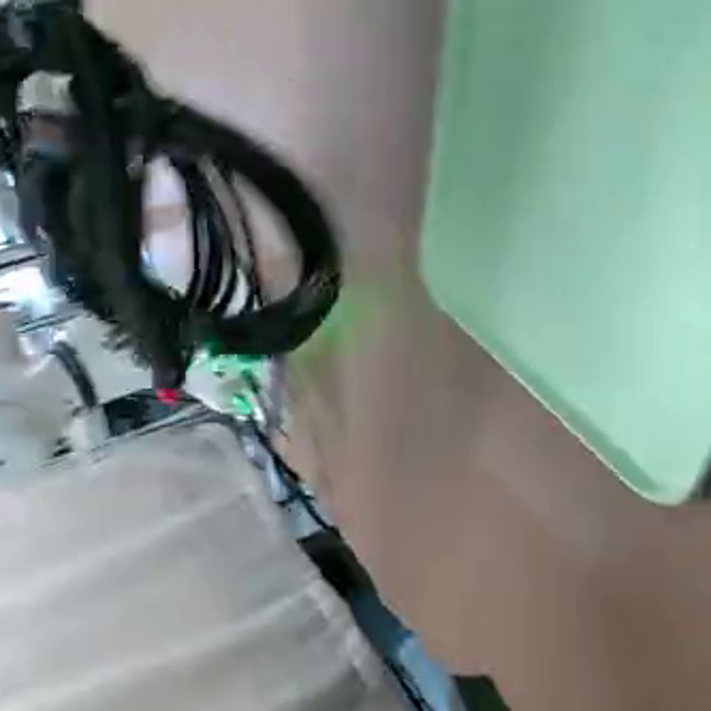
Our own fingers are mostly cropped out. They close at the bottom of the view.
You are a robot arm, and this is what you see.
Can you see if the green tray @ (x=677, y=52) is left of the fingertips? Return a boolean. false
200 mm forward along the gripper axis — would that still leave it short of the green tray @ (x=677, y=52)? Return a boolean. true
